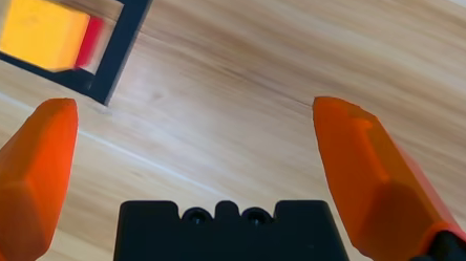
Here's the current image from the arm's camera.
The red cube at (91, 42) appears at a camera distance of 31.8 cm.
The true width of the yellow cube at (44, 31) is 5.1 cm.
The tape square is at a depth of 33.2 cm.
